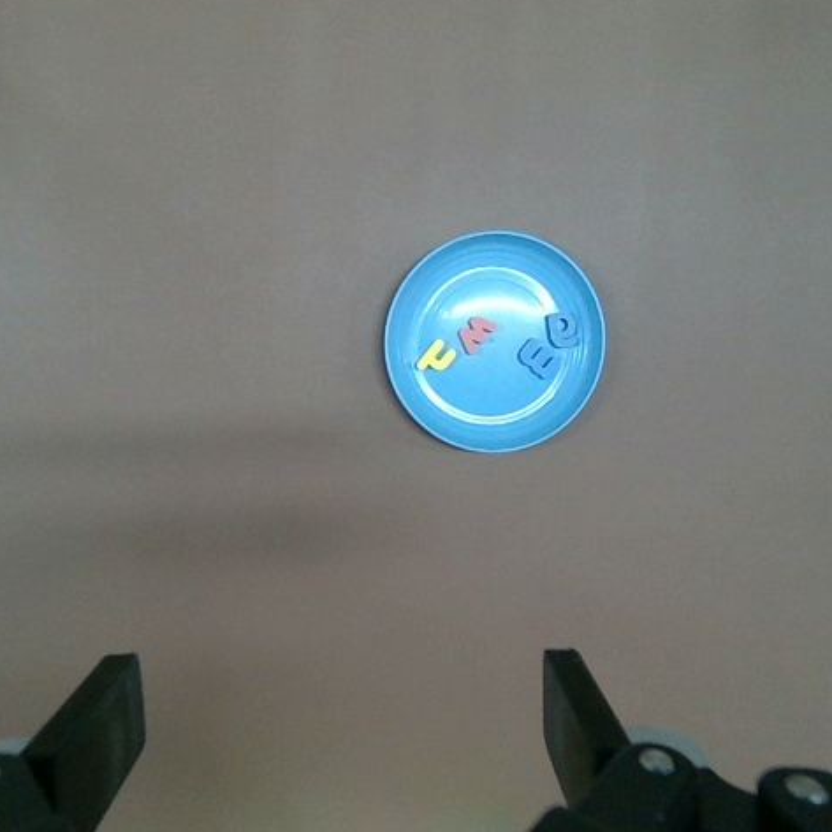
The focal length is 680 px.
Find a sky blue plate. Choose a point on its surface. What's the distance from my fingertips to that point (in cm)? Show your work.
Where the fingertips would meet: at (343, 660), depth ≈ 16.4 cm
Sky blue plate: at (496, 317), depth ≈ 62.3 cm
Ahead = object depth - fingertip depth = 62.3 - 16.4 = 45.9 cm
Right of the fingertips ≈ 11.0 cm
Down from the fingertips ≈ -14.7 cm
Distance = sqrt(ahead^2 + right^2 + down^2) = sqrt(45.9^2 + 11.0^2 + (-14.7)^2) = 49.4 cm
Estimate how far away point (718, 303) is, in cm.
62.6
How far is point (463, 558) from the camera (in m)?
0.655
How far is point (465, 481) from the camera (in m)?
0.646
